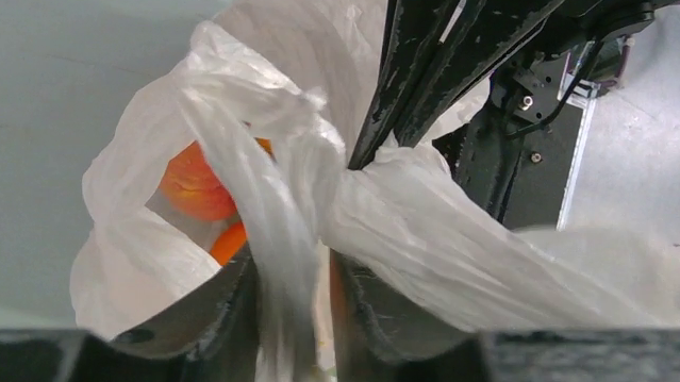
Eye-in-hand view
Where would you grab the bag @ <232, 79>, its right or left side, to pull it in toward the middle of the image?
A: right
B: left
A
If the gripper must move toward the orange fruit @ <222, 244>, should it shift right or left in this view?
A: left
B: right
A
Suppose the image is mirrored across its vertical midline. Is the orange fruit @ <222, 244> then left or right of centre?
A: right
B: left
A
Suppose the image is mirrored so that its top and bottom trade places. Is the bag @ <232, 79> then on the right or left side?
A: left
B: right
A
